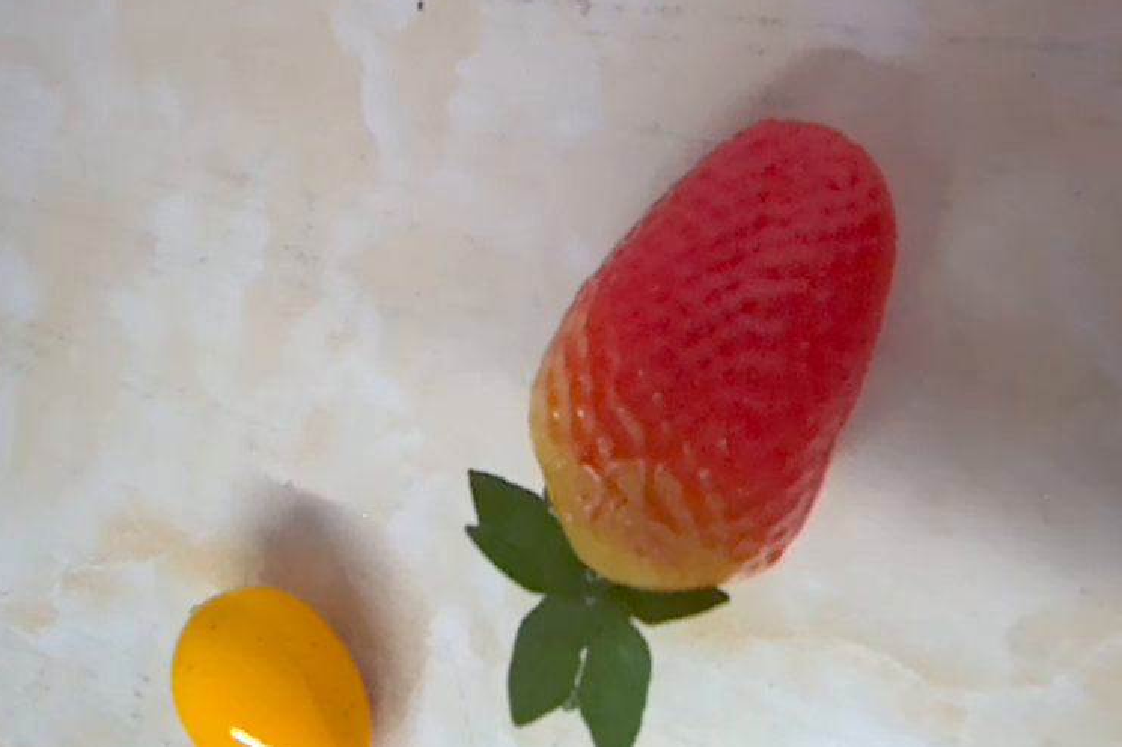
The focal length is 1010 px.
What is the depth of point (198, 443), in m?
0.191
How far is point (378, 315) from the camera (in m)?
0.176
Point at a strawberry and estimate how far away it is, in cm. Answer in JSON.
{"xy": [699, 381], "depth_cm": 12.0}
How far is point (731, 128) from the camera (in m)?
0.153
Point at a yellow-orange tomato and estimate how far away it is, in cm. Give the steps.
Location: (267, 682)
Endpoints: (176, 704), (366, 696)
Size in pixels = √((366 − 176)² + (704 − 696)²) = 190 px
True size ≈ 3.0 cm
Distance = focal length × true size / size in pixels = 1010 × 3.0 / 190 = 15.9 cm
